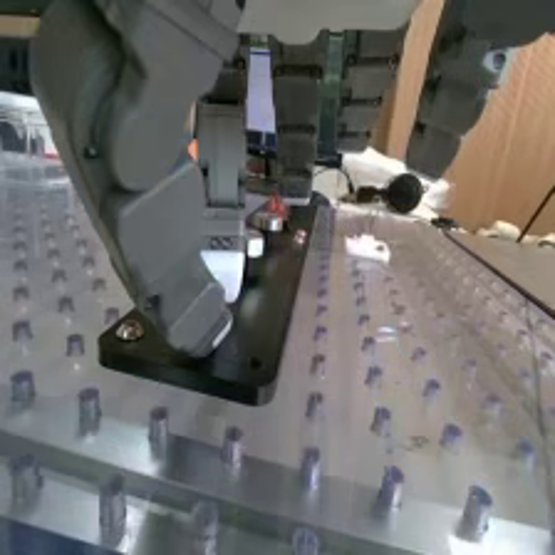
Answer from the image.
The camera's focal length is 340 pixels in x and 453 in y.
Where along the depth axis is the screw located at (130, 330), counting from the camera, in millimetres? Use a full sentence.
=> The screw located at (130, 330) sits 135mm from the camera.
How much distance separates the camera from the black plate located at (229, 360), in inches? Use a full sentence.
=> From the lens, the black plate located at (229, 360) is about 5.1in away.
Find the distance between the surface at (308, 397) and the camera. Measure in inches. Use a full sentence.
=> The estimated depth of the surface at (308, 397) from the camera is 5.1in.
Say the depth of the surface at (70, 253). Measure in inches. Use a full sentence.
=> The estimated depth of the surface at (70, 253) from the camera is 8.6in.
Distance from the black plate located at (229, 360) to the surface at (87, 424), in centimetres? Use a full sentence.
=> In the real scene, the surface at (87, 424) and the black plate located at (229, 360) are separated by 4.8cm, point to point.
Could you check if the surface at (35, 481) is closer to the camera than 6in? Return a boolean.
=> true
